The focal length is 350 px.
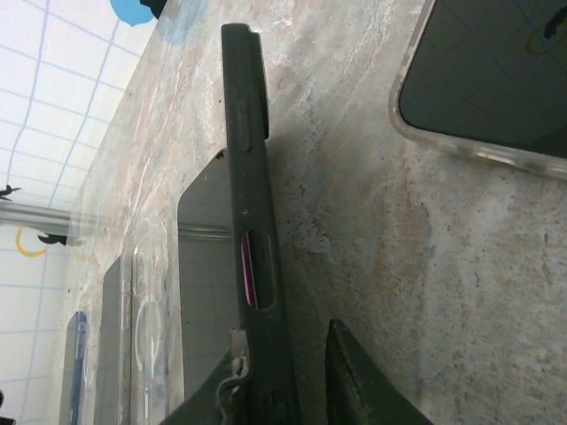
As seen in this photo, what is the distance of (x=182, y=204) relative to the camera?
0.722 feet

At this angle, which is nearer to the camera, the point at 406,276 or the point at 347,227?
the point at 406,276

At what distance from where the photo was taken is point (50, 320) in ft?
2.262

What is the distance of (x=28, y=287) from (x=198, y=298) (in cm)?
70.7

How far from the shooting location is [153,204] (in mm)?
299

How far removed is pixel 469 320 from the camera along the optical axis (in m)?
0.087

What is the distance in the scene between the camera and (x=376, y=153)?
120mm

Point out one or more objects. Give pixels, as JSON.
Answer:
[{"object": "clear-cased handset", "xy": [497, 79]}]

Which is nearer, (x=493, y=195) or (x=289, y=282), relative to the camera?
(x=493, y=195)

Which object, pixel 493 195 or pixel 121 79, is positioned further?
pixel 121 79

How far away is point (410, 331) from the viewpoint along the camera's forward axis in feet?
0.323

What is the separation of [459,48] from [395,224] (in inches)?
2.04

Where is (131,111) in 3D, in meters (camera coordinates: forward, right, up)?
(0.439, -0.198, 0.130)

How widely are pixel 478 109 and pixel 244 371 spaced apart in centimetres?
8.1

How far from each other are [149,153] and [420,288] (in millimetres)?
309

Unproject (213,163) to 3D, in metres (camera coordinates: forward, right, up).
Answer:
(0.194, -0.041, 0.028)

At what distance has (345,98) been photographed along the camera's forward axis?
136mm

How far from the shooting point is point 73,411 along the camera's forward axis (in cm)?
37.9
